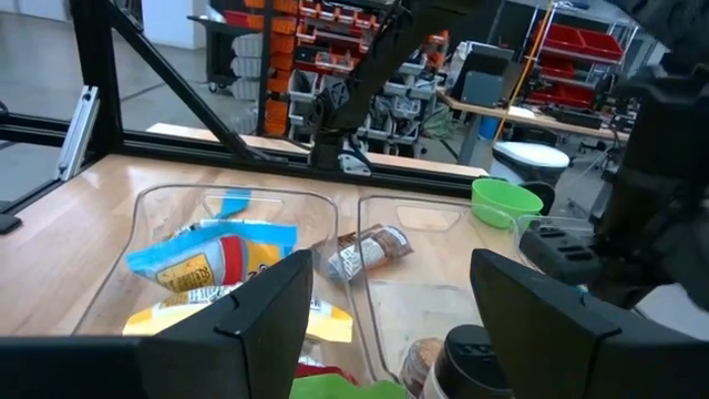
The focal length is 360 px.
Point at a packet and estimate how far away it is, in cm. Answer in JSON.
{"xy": [215, 254], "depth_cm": 26.1}
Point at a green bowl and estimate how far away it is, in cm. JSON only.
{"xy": [515, 197], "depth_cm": 63.5}
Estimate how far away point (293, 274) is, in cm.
8.5
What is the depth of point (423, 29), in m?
0.425
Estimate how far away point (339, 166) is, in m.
0.644
